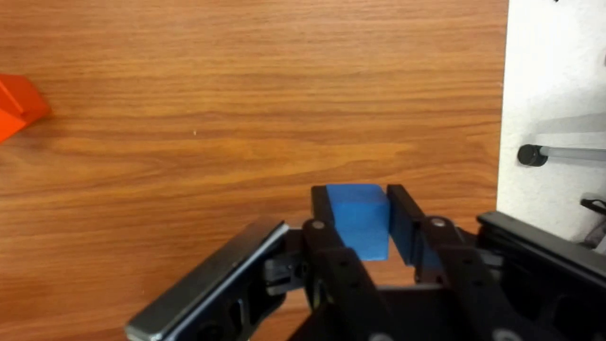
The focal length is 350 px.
<question>Tell me the distance from the viewpoint to the surface at (110, 17). Reply in plain English.</question>
<answer>That's 24.7 cm.</answer>
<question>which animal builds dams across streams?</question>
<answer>Beaver</answer>
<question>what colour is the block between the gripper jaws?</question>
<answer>Blue</answer>
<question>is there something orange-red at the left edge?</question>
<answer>Yes, an angular orange-red object</answer>
<question>Tell me how far it is between the surface at (560, 238) and the blue cube @ (360, 227). Reply in plain English.</question>
<answer>Straight line: 7.4 cm.</answer>
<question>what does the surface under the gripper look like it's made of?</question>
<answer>Wood, or a wood-grain finish</answer>
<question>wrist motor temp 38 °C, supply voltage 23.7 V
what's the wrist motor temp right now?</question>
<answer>38 °C</answer>
<question>Let me know whether the blue cube @ (360, 227) is farther from the camera than 12 cm. True or false?</question>
<answer>True</answer>
<question>Do you think the surface at (23, 82) or the surface at (501, 196) is closer to the camera? Reply in plain English.</question>
<answer>I'd say the surface at (23, 82).</answer>
